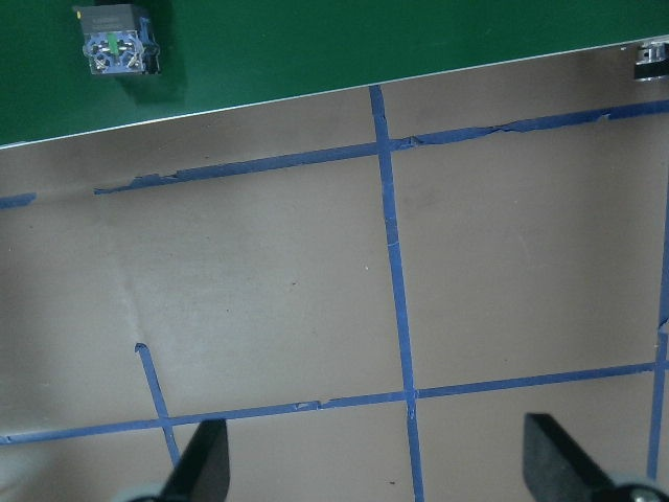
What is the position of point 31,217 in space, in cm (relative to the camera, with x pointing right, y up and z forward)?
(-26.9, 2.7, 41.9)

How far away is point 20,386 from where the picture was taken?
0.472m

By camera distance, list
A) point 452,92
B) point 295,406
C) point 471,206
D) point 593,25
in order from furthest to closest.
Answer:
point 295,406
point 471,206
point 452,92
point 593,25

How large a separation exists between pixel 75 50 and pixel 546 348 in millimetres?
449

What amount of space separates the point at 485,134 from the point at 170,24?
0.247 metres

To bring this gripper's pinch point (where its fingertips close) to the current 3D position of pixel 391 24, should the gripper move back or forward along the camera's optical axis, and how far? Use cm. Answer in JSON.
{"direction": "forward", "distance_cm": 14.4}

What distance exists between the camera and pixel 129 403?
475 millimetres

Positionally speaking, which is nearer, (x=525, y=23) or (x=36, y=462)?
(x=525, y=23)

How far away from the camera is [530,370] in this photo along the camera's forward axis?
458 mm

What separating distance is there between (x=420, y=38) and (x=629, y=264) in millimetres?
278

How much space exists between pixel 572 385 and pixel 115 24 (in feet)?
1.579

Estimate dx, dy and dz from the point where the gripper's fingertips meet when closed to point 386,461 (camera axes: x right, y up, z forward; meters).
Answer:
(0.036, -0.158, 0.332)

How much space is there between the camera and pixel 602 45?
302 millimetres

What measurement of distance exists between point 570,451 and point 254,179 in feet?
1.091

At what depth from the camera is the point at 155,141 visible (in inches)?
15.68

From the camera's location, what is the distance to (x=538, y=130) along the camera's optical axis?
1.283 ft

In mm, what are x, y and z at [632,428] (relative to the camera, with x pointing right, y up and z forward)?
(289, -179, 476)

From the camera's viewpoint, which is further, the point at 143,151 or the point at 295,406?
the point at 295,406

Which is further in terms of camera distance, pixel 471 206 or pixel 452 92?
pixel 471 206

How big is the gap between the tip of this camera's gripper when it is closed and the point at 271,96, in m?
0.230

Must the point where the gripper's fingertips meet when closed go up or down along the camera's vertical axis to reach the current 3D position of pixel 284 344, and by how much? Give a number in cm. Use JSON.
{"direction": "down", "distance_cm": 3.1}

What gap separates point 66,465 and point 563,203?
0.551m

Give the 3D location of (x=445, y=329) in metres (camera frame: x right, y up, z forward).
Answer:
(0.097, -0.076, 0.446)

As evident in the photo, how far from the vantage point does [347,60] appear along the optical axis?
309 millimetres

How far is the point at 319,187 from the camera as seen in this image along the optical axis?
0.408 metres

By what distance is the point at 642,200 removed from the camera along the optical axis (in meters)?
0.407

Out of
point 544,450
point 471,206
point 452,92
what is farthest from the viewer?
point 471,206
